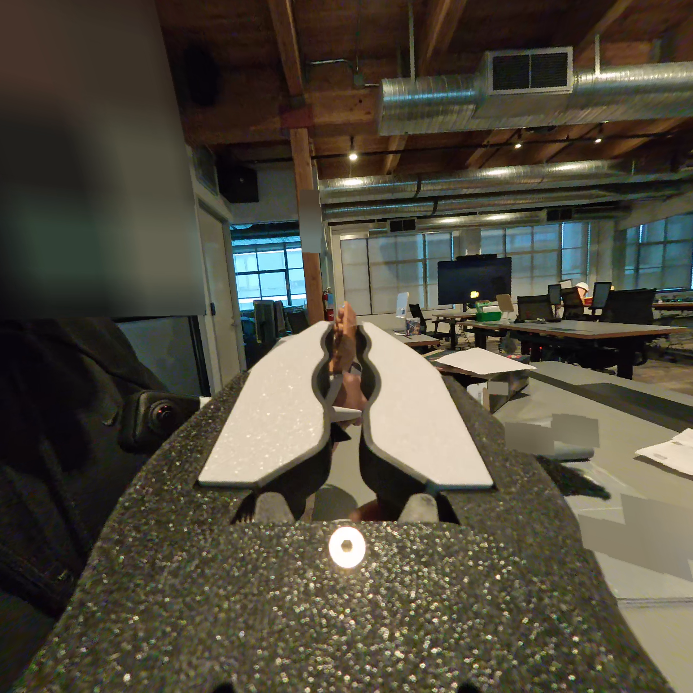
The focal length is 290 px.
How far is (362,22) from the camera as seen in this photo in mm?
2499

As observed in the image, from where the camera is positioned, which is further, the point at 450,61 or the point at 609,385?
the point at 450,61

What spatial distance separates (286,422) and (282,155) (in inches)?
198.47

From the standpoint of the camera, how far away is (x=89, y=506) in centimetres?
21.3

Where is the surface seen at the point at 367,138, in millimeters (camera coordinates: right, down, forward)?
(311, -3021, 4214)

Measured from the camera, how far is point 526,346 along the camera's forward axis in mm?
3404

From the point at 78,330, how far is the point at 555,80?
347.3 centimetres

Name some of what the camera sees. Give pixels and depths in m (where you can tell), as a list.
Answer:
- table [618,423]: 0.498 m
- cardboard box [502,386]

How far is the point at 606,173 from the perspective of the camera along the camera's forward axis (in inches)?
187.64

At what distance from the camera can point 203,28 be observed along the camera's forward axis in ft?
8.032

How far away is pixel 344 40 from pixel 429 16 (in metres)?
0.750

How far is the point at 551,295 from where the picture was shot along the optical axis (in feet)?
13.910

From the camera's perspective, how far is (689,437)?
15.59 inches

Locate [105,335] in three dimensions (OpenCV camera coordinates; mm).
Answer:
(-247, -11, 298)

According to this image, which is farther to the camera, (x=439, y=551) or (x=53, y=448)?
(x=53, y=448)

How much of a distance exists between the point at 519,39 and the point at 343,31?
5.610ft

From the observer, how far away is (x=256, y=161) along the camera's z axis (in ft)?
13.002

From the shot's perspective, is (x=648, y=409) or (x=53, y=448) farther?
(x=648, y=409)
